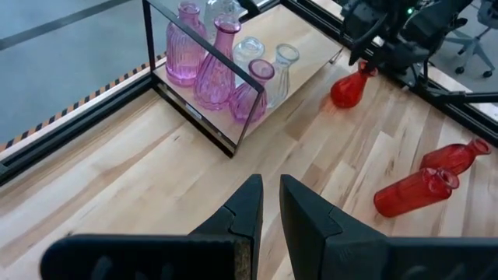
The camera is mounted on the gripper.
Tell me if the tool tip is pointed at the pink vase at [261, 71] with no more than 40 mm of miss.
yes
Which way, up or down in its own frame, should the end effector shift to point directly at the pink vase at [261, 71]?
up
